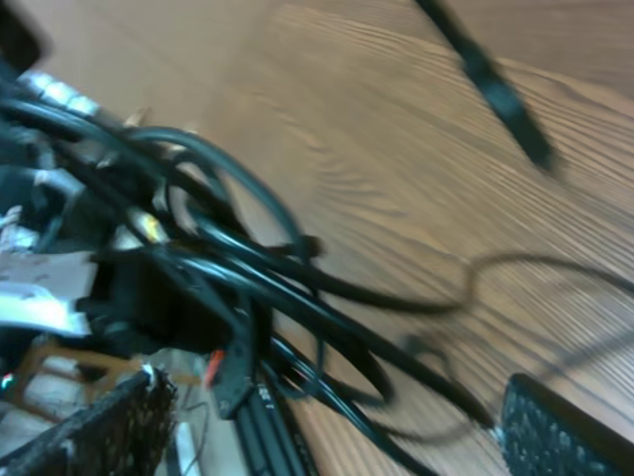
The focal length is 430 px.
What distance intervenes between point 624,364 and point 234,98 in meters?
0.763

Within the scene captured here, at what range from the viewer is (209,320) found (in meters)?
0.458

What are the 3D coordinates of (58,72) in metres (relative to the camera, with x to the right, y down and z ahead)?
(-0.465, -0.300, 0.797)

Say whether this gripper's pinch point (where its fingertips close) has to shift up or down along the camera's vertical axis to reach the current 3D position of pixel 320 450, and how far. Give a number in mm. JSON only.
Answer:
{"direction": "down", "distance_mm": 142}

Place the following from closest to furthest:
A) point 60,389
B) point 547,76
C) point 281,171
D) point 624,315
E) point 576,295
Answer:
point 624,315 → point 576,295 → point 547,76 → point 281,171 → point 60,389

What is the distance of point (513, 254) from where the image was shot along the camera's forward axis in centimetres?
30.0

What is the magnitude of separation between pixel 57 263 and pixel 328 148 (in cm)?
30.7

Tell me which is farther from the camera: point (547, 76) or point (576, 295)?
point (547, 76)

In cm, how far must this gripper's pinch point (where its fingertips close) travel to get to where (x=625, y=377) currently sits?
21.4

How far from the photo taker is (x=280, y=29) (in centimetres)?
80.2

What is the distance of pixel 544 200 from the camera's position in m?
0.298

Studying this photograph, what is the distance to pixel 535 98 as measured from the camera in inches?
13.26

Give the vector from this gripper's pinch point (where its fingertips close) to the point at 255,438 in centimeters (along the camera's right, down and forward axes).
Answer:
(-6.0, 14.6, 29.4)

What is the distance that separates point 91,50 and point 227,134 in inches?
11.55

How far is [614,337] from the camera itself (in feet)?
0.772

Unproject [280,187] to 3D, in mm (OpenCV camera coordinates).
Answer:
(-47, -67, 570)

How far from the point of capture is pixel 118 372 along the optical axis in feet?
6.913

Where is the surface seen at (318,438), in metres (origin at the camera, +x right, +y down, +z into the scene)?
(0.002, 0.169, 0.363)

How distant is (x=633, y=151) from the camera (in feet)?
0.873

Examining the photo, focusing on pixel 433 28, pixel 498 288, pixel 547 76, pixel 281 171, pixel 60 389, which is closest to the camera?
pixel 498 288

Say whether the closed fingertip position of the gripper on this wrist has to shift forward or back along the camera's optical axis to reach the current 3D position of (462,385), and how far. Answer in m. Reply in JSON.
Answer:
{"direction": "forward", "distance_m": 0.195}

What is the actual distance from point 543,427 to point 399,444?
261 mm

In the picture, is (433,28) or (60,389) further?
(60,389)

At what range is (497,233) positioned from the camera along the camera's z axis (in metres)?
0.315

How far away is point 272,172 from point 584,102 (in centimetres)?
39.7

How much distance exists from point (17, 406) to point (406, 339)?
201.5 centimetres

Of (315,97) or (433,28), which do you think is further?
(315,97)
